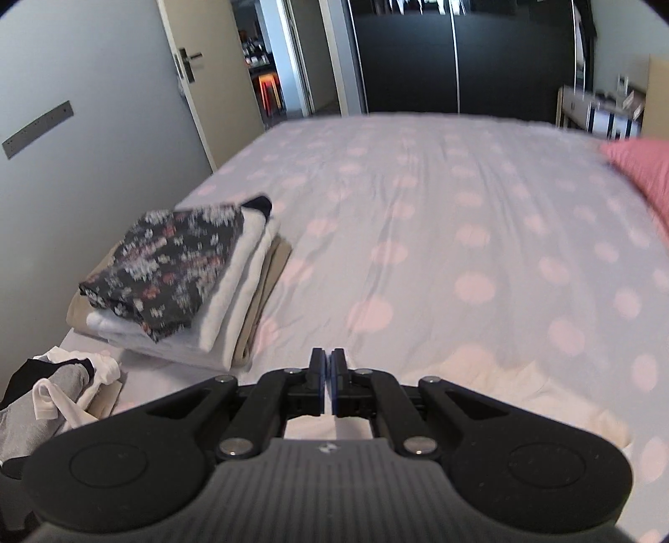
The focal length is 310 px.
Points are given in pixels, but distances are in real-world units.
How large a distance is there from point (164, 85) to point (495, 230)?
1.988 m

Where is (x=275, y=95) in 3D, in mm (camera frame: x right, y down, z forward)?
(-684, -2387, 3460)

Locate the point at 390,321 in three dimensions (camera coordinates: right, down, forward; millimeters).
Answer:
(95, 61, 479)

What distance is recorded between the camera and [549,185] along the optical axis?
69.0cm

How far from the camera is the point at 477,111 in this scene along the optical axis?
6.069 feet

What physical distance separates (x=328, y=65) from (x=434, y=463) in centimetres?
437.1

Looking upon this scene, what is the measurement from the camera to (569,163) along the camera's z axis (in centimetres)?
77.7

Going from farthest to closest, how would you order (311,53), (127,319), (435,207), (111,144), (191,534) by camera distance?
(311,53) > (111,144) > (435,207) > (127,319) > (191,534)

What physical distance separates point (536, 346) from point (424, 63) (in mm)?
2165

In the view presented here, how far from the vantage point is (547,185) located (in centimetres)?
69.3

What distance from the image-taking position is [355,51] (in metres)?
1.847

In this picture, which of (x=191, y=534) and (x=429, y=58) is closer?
(x=191, y=534)

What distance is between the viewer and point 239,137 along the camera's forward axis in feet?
7.231

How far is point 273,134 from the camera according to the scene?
1.343 metres

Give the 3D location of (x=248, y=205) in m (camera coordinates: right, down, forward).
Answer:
(-0.156, -0.150, 0.590)

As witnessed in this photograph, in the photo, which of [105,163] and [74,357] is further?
[105,163]

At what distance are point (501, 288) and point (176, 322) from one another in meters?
0.502

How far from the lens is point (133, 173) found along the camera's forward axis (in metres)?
1.455

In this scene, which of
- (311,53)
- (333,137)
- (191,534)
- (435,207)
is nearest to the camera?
(191,534)

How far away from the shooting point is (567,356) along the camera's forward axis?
366 millimetres

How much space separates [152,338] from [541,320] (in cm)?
56.9

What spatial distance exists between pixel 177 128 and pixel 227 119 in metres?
0.475

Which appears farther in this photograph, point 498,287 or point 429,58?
point 429,58
